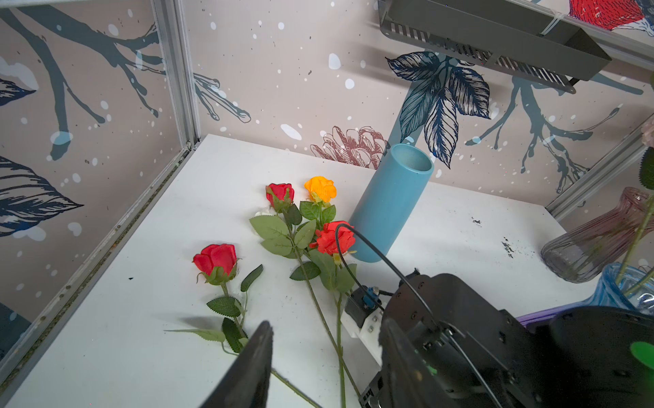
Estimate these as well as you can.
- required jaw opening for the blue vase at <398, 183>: 0.08 m.
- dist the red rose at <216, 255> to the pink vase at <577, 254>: 0.78 m.
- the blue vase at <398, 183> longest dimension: 0.17 m.
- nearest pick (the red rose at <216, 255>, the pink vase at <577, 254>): The red rose.
